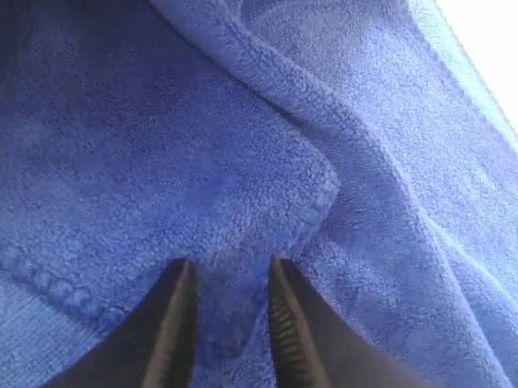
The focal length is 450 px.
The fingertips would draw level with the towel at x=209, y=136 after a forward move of 0.05 m.
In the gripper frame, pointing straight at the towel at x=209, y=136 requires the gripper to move up.
